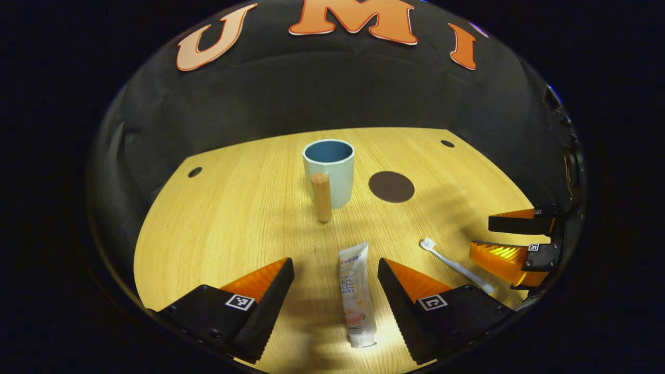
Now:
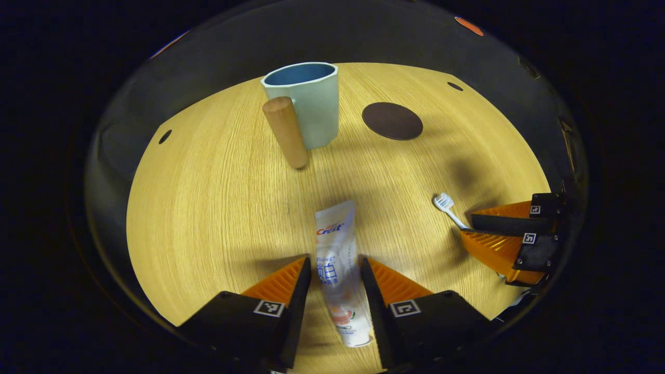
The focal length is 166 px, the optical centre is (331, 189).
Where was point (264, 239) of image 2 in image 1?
hidden
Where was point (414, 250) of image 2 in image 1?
hidden
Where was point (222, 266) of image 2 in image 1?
hidden
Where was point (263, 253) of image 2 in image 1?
hidden
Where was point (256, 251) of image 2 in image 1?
hidden
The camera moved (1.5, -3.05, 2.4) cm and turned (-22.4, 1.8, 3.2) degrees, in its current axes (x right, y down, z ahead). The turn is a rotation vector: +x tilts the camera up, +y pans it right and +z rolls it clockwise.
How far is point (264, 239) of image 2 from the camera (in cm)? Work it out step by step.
Match in image 1: hidden, so can't triangulate
Estimated depth ≈ 17.0 cm
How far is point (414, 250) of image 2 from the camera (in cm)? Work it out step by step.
Match in image 1: hidden, so can't triangulate
Estimated depth ≈ 15.6 cm
